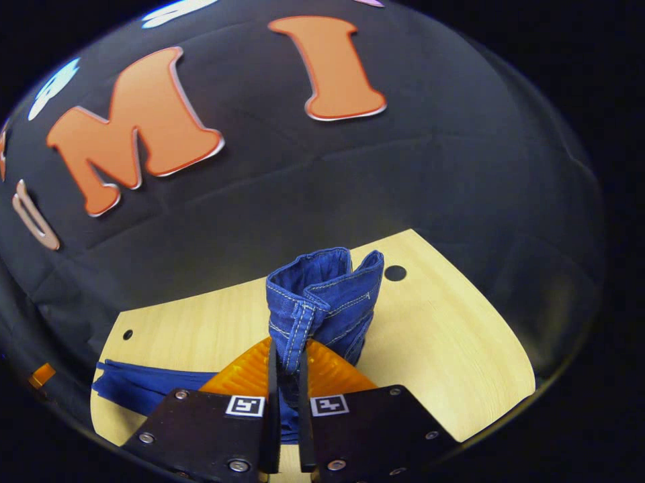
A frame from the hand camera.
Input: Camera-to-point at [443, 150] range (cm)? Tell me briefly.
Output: Somewhere near 38.8cm.
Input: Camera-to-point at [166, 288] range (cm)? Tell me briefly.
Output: Somewhere near 46.0cm.
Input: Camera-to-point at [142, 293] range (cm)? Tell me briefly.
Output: Somewhere near 44.8cm.
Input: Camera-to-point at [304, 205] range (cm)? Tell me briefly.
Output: Somewhere near 41.1cm.
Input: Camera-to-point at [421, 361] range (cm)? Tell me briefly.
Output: Somewhere near 25.6cm.
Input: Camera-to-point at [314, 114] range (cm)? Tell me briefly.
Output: Somewhere near 29.6cm.
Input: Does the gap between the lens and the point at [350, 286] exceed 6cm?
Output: yep
